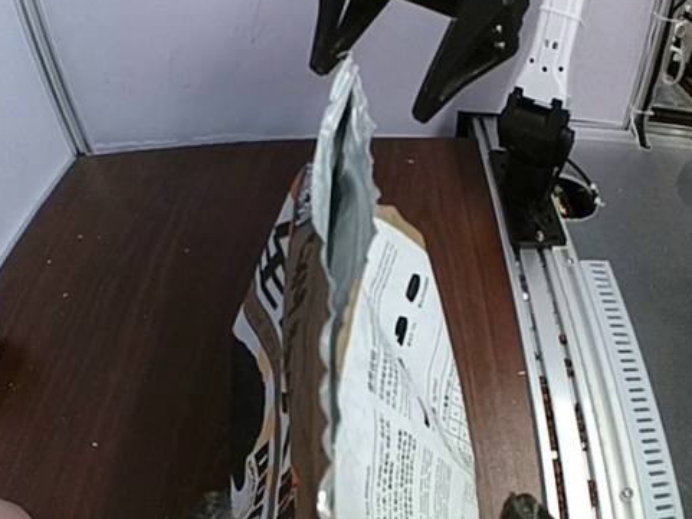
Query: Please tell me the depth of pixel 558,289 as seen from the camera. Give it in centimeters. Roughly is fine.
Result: 50 cm.
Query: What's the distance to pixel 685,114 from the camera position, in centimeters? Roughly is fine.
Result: 78 cm.
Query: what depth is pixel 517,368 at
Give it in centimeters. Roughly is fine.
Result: 44 cm.
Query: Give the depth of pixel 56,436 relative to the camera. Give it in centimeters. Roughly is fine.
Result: 41 cm.
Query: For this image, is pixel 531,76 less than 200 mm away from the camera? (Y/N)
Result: N.
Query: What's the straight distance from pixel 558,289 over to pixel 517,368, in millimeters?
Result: 118 mm.
